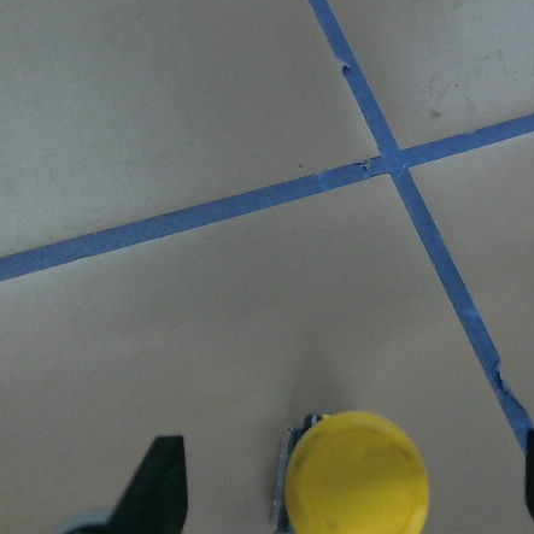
How far must you still advance to be level with the yellow cap? Round it.
About 1 centimeter.
Are you pointing at the yellow cap closely enough that the miss is under 3 centimeters?
Yes.
